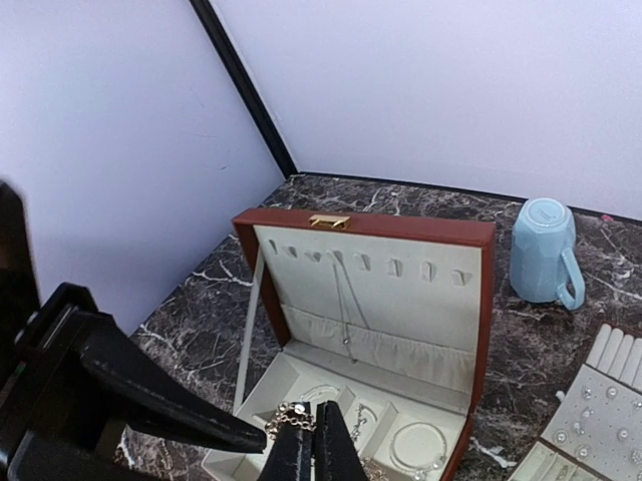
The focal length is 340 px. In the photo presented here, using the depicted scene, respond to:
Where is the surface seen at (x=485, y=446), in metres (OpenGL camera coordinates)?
(0.171, -0.202, -0.268)

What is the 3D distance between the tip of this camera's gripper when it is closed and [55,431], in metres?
0.093

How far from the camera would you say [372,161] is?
69.5 cm

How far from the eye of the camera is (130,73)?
577 millimetres

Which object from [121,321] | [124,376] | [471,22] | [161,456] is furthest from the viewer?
[121,321]

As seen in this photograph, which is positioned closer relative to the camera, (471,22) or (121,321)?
(471,22)

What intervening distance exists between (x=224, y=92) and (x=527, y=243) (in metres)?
0.699

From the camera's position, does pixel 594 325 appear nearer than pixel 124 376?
No

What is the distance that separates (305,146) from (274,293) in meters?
0.524

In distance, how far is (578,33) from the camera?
27.7cm

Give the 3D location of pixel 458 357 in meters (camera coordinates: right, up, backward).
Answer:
(0.121, -0.095, -0.255)

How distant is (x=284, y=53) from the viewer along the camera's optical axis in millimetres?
627

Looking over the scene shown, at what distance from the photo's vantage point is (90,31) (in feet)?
1.609

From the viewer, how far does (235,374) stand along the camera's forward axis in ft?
1.523

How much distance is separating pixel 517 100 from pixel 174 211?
687mm

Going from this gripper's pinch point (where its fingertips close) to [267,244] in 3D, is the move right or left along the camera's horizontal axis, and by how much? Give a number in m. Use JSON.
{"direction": "left", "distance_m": 0.044}

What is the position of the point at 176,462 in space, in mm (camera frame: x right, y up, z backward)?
(-186, -303, -379)

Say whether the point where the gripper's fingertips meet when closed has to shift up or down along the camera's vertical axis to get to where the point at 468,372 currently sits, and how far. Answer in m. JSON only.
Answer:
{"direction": "down", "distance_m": 0.059}

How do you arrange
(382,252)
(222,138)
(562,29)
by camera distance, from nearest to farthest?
(382,252) < (562,29) < (222,138)

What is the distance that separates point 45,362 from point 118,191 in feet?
2.036

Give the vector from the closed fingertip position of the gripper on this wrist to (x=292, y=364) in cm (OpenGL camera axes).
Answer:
(-2.3, -9.4, -29.7)

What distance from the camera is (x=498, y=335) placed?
1.152 ft

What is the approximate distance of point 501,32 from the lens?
34.8 cm

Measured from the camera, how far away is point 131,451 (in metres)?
0.412

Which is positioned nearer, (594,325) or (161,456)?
(594,325)

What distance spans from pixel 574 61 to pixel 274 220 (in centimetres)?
42.0

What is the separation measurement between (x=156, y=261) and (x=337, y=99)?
0.511m
